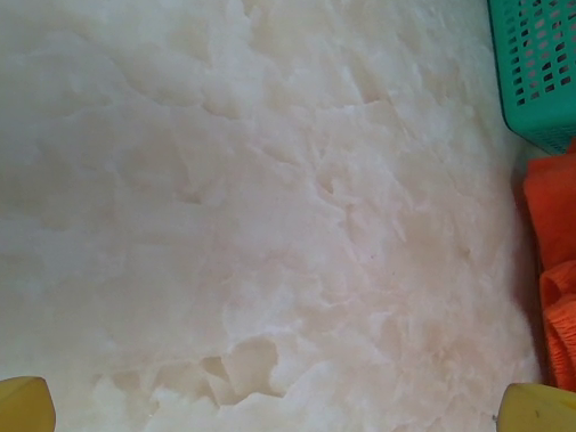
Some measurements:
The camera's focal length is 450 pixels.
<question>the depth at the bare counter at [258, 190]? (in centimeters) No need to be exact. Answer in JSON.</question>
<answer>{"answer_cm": 21}</answer>
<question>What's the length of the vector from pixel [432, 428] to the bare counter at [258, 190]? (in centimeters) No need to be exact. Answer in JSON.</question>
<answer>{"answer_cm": 18}</answer>
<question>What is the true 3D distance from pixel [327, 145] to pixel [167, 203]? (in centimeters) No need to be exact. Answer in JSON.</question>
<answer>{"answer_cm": 11}</answer>
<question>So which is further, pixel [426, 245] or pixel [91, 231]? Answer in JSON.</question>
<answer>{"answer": "pixel [426, 245]"}</answer>
